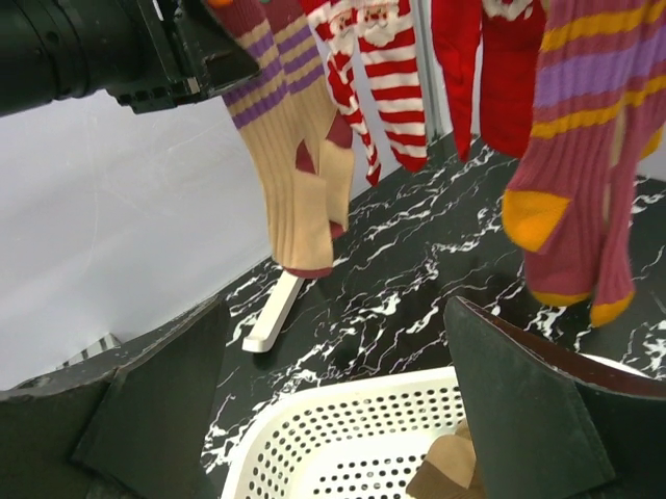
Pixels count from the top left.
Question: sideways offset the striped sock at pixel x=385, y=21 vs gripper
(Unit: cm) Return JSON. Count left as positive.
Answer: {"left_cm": -5.5}

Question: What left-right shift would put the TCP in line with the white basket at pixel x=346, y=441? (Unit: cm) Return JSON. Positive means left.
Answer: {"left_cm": -1.1}

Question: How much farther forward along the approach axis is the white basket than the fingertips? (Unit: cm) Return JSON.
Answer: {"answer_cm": 3.7}

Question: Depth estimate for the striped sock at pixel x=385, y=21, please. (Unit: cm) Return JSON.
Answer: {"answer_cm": 43.1}

